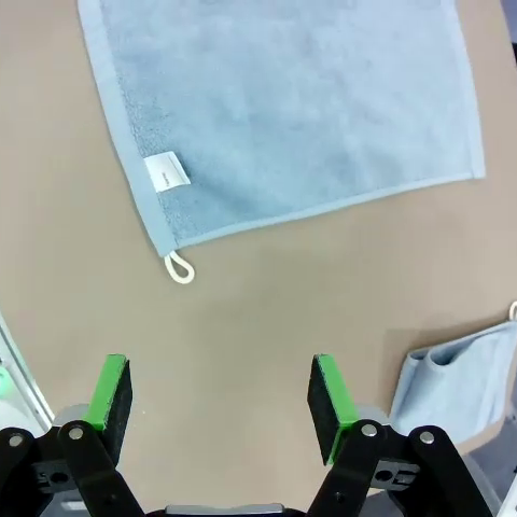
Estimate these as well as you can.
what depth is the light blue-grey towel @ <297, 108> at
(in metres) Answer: 0.302 m
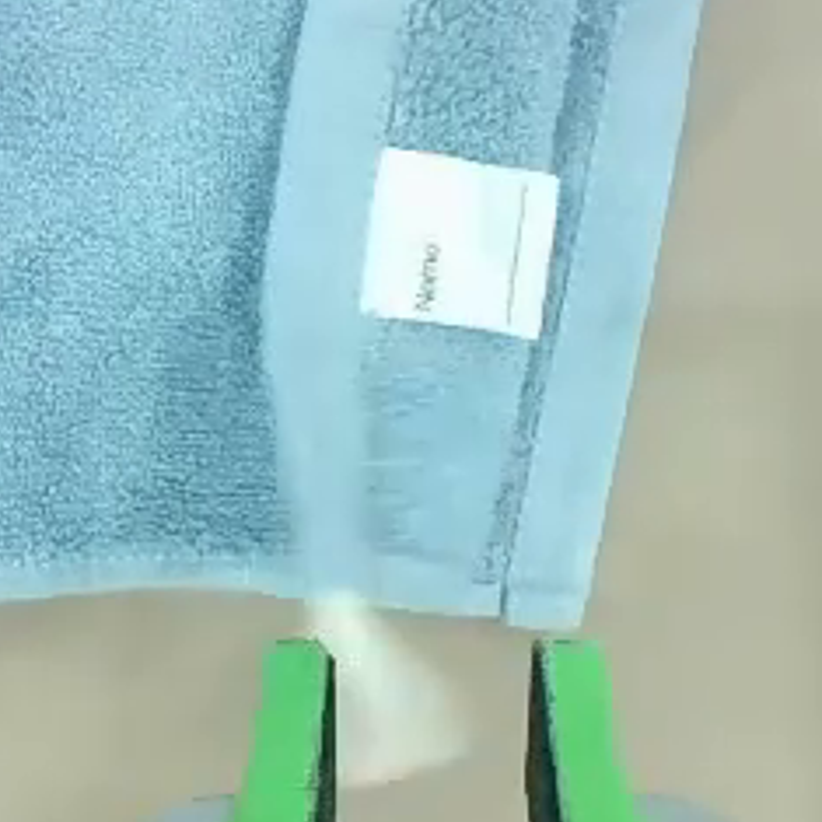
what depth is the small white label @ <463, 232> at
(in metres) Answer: 0.230 m
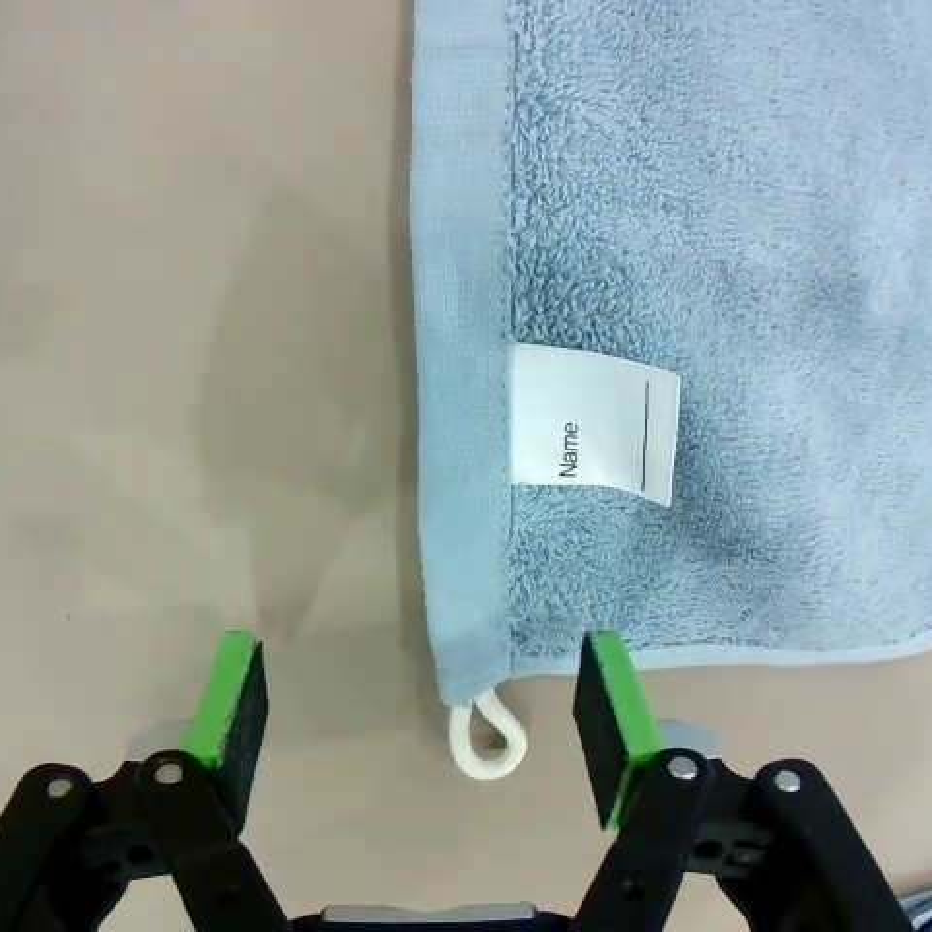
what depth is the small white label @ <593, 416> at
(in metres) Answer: 0.139 m
